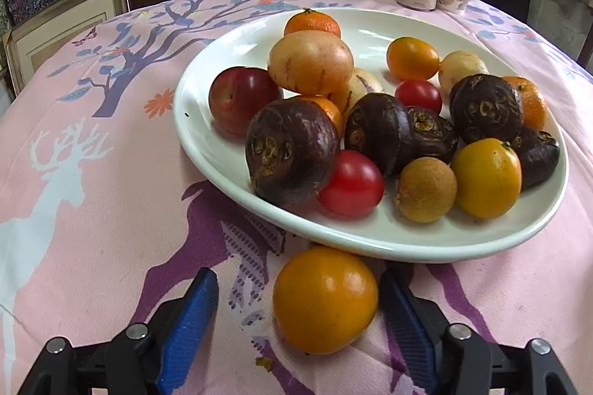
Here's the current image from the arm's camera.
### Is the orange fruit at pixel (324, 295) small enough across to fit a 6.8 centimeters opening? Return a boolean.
true

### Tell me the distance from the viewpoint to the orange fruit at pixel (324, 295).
8.8 centimeters from the camera.

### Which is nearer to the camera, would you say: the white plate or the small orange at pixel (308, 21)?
It's the white plate.

